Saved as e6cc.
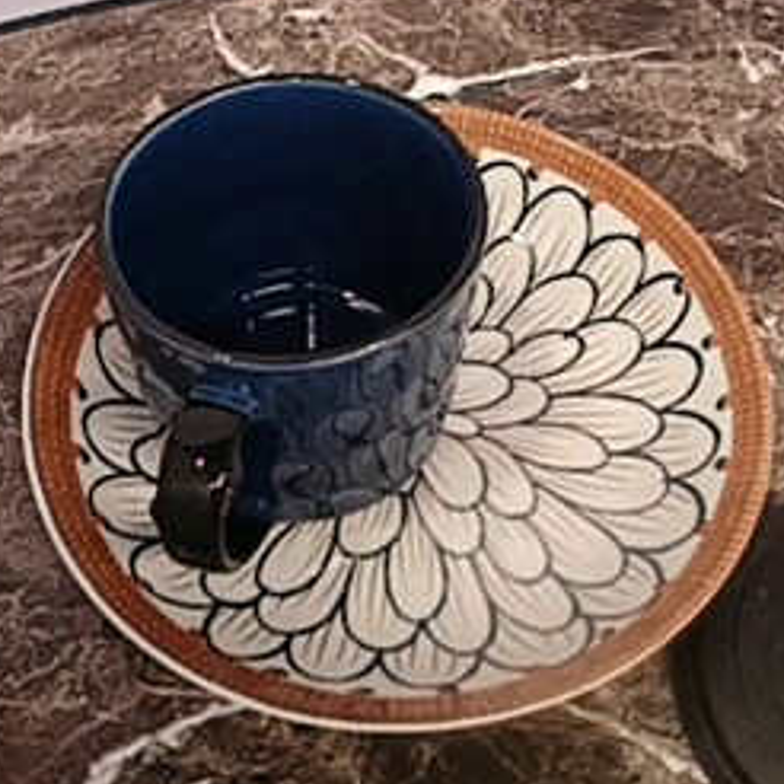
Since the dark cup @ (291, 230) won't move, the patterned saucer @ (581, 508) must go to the left in the image to meet it.
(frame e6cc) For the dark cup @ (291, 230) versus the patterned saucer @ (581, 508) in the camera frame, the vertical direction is up.
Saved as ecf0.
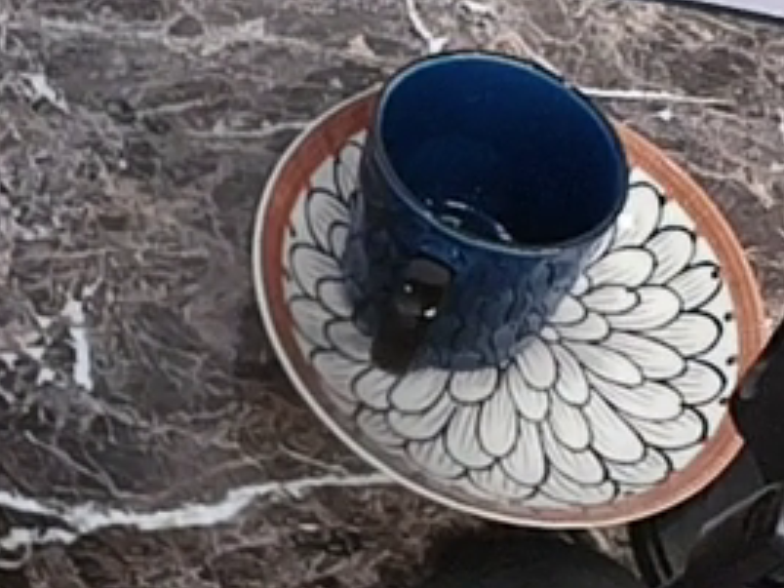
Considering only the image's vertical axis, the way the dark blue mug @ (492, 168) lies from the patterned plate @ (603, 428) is up.
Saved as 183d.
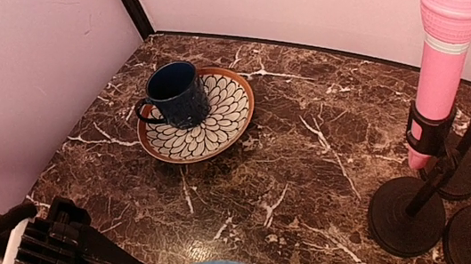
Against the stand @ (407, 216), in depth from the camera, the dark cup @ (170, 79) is farther.
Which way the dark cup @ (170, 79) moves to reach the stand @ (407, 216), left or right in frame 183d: right.
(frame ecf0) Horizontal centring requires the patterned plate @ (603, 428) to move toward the left.
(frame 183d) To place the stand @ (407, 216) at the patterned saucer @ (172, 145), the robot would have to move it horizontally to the left in the image.
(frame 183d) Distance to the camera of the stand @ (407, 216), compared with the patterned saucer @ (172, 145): closer.
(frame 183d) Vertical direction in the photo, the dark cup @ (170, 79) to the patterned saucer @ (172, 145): down.
